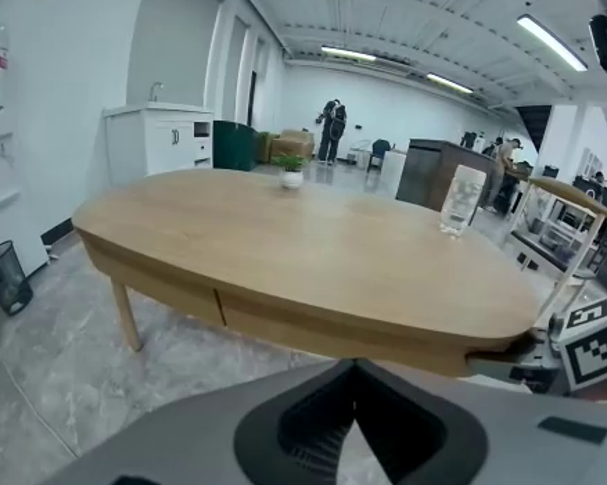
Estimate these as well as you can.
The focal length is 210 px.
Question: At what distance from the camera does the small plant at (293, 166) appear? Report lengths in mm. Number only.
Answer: 509

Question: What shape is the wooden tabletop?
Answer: The wooden tabletop looks like an elongated oval with rounded ends.

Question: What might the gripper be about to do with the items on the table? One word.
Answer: Grasping

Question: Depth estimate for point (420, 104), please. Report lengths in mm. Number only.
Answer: 3891

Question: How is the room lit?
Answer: The room is brightly lit, with tube-style lights on the ceiling.

